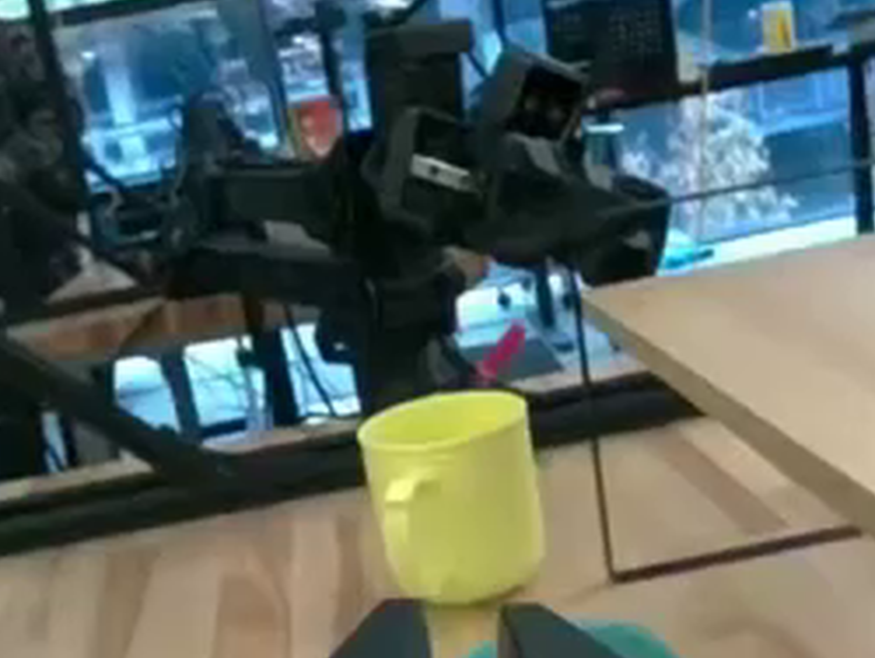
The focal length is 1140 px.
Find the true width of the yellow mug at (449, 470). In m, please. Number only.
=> 0.080
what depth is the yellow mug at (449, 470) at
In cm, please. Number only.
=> 54.3
